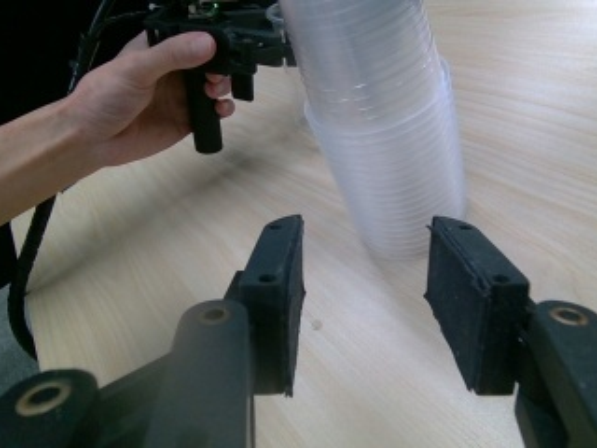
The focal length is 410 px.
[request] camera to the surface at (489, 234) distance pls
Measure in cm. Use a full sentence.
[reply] In this image, the depth of the surface at (489, 234) is roughly 22.1 centimetres.
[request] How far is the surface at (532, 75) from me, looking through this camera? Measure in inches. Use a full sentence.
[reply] The surface at (532, 75) is at a depth of 11.7 inches.
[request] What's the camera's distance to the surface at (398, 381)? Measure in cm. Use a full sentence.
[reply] The surface at (398, 381) is at a depth of 18.8 centimetres.
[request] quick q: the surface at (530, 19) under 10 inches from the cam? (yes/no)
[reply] No
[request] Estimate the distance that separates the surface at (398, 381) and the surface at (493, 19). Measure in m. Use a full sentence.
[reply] Going straight from the surface at (398, 381) to the surface at (493, 19) covers 0.361 metres.
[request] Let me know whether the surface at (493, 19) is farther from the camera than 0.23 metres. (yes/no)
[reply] Yes
